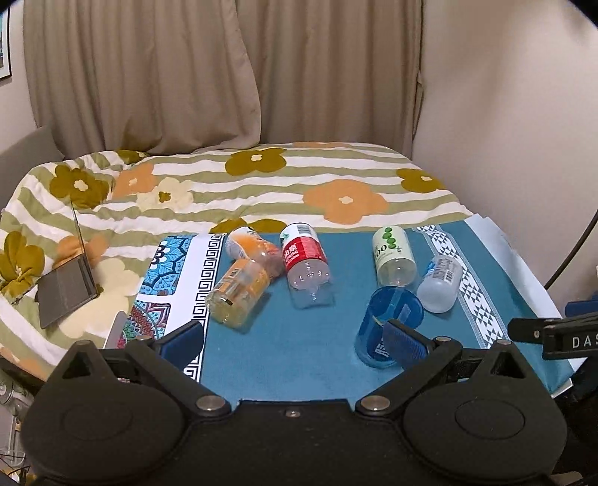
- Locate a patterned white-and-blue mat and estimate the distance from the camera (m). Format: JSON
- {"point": [182, 278], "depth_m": 0.423}
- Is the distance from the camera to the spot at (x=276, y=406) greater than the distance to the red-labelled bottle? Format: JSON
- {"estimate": false}
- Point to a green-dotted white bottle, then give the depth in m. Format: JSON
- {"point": [394, 258], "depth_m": 0.373}
